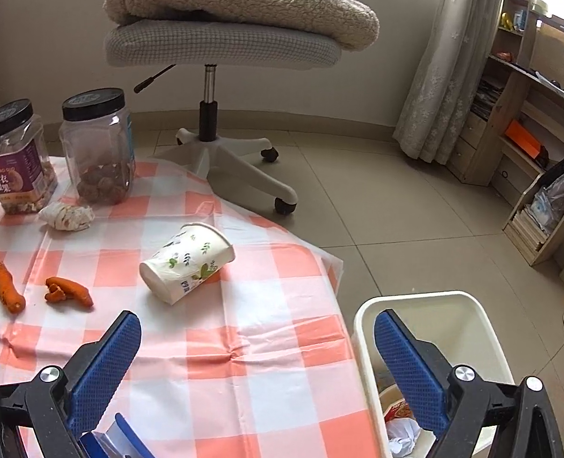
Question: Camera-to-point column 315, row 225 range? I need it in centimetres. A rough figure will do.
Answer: 84 cm

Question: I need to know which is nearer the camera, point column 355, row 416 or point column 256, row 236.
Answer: point column 355, row 416

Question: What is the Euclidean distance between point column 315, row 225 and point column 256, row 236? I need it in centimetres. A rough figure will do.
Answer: 48 cm

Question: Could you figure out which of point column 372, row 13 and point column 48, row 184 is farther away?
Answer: point column 372, row 13

